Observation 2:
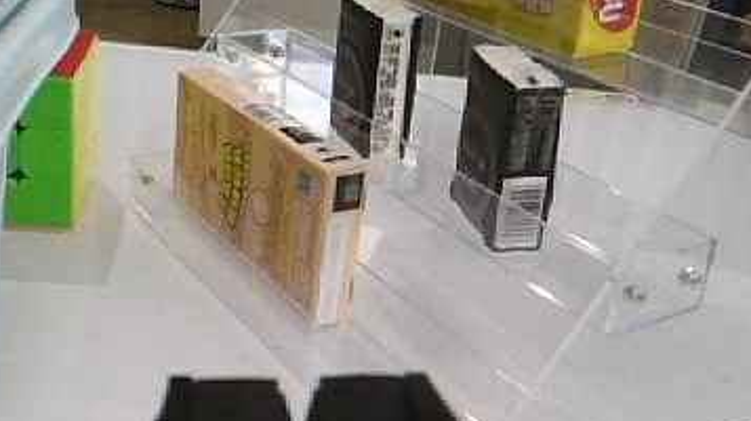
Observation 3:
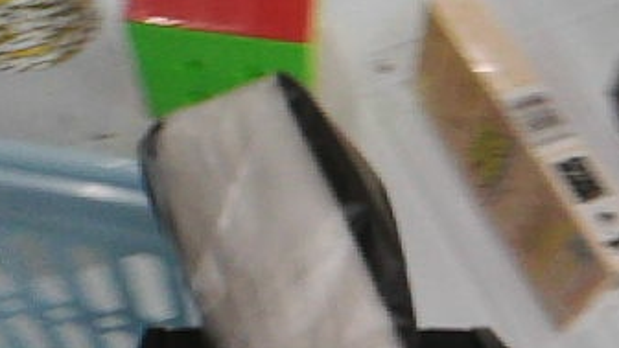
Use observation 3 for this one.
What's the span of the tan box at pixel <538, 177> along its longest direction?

15.3 centimeters

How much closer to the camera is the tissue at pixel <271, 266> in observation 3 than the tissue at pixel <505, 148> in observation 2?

32.1 centimeters

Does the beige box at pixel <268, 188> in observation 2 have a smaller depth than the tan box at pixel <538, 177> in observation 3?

no

